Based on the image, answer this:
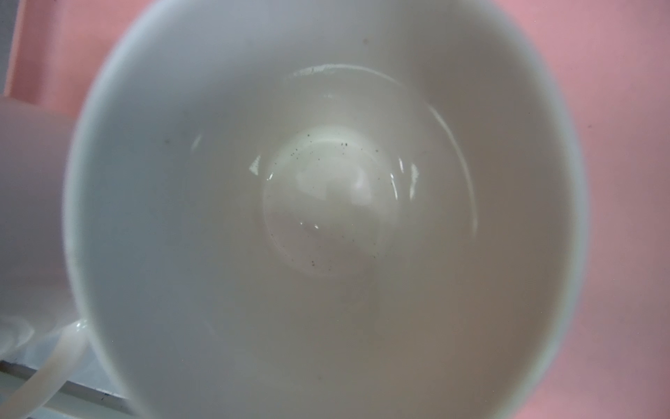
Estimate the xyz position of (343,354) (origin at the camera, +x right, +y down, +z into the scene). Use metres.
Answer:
(0.006, 0.051, 0.085)

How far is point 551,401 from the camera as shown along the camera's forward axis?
0.400 feet

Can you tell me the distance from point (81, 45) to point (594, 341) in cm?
30.9

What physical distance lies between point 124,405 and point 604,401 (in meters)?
0.27

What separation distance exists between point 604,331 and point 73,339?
0.851 ft

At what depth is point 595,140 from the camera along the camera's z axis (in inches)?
4.58

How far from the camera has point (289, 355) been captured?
0.248 ft

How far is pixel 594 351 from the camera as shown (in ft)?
0.39

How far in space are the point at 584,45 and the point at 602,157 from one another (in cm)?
5.2

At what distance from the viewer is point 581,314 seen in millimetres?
119

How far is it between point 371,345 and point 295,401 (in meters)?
0.03

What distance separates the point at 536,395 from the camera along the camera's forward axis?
0.12 meters

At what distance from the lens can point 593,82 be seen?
0.12 metres

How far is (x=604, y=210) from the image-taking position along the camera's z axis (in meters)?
0.12

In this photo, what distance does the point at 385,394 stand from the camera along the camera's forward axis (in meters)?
0.06

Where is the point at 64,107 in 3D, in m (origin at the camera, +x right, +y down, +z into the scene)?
(-0.146, -0.049, 0.130)

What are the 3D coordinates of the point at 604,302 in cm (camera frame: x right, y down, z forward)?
(14.0, 4.7, 11.9)
